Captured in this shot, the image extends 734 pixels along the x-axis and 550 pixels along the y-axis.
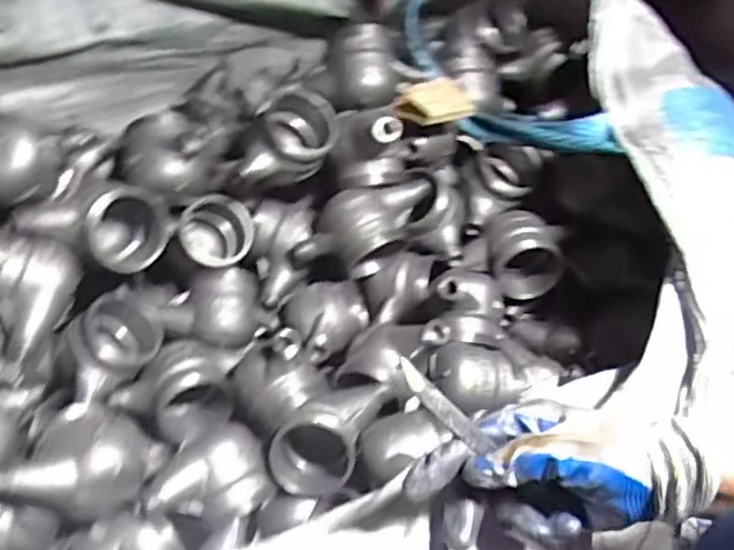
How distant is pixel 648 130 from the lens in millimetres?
671

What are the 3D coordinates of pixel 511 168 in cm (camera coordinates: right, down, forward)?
(17.6, -13.0, 84.5)

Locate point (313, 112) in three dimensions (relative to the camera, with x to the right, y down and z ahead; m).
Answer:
(-0.059, -0.178, 0.756)

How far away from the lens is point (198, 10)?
44.77 inches

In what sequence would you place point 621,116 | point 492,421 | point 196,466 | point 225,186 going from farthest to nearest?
1. point 225,186
2. point 621,116
3. point 196,466
4. point 492,421

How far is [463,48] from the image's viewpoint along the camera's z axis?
0.831 meters

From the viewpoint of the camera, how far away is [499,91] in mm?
868

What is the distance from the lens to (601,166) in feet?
2.649

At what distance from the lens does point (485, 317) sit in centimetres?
73.8

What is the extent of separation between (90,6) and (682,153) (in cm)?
90.5

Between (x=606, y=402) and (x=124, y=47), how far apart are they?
3.241ft

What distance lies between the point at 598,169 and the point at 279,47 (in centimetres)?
68.8

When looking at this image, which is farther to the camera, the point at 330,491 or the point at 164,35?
the point at 164,35

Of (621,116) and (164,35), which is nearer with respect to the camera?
(621,116)

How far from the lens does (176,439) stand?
0.701m

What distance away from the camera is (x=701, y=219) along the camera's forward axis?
64.4 centimetres

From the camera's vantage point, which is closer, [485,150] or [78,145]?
[78,145]

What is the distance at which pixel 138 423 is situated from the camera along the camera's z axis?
0.694 m

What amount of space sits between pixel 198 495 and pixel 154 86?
89.2cm

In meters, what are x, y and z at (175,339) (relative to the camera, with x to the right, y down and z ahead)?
(-0.204, 0.069, 0.736)

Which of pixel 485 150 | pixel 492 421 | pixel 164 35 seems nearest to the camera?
pixel 492 421

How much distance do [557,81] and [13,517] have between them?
73.7 centimetres

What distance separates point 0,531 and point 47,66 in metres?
0.796
